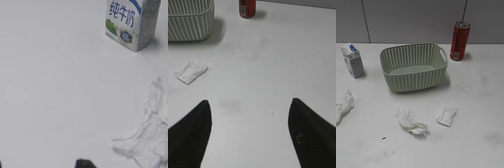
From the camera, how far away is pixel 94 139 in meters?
0.41

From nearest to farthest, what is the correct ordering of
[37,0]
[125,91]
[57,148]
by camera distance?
[57,148]
[125,91]
[37,0]

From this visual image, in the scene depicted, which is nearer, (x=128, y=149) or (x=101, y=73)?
(x=128, y=149)

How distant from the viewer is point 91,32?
1.807ft

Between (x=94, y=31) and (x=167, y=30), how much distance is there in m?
0.11

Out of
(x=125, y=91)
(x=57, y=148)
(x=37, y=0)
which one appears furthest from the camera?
(x=37, y=0)

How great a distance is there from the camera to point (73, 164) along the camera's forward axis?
0.39m

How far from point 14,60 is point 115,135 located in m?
0.19

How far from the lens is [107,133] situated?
416mm

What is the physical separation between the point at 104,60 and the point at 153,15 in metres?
0.09

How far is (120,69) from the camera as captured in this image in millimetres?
492

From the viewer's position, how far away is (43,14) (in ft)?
1.92

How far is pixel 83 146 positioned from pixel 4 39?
0.753 feet

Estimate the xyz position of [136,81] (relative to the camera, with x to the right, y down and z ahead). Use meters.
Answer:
(0.067, -0.004, 0.477)

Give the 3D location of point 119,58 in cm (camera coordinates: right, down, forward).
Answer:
(4.8, -3.6, 50.9)

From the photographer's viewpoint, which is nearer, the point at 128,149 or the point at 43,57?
the point at 128,149

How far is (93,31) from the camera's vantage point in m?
0.55

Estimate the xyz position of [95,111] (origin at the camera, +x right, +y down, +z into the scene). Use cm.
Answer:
(1.4, 3.3, 43.9)

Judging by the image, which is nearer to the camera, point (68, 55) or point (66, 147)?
point (66, 147)

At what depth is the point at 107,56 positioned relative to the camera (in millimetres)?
511

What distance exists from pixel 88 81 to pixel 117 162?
4.96 inches

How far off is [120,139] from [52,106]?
93mm

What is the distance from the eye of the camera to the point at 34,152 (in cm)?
39.3
